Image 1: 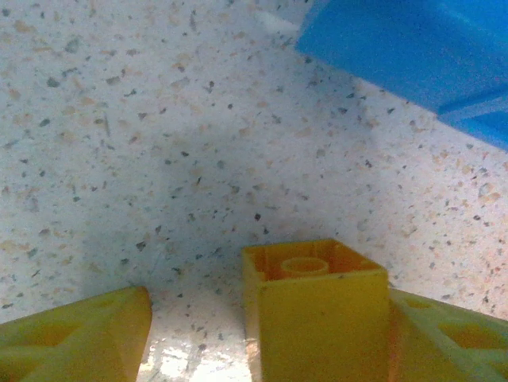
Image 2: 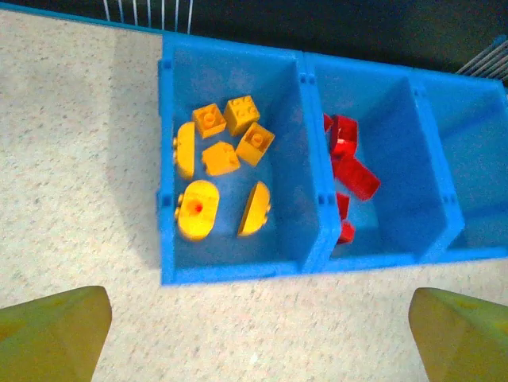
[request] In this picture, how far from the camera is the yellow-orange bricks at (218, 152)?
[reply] The yellow-orange bricks at (218, 152) lies at roughly 14.8 inches from the camera.
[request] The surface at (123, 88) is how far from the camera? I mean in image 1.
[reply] The surface at (123, 88) is at a depth of 3.5 inches.
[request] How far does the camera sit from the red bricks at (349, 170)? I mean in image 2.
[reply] The z-distance from the camera to the red bricks at (349, 170) is 16.6 inches.
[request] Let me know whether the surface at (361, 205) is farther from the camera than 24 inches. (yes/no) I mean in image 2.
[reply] No
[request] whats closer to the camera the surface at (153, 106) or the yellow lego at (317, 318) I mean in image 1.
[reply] Looking at the surface at (153, 106) and the yellow lego at (317, 318), the camera sits closer to the yellow lego at (317, 318).
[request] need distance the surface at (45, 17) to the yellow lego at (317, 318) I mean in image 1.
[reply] The actual distance between the surface at (45, 17) and the yellow lego at (317, 318) is close to 4.1 inches.
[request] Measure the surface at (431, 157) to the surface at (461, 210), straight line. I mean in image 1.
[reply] A straight line from the surface at (431, 157) to the surface at (461, 210) would be 0.9 inches long.
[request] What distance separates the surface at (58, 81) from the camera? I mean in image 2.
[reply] The distance from the camera to the surface at (58, 81) is 14.8 inches.
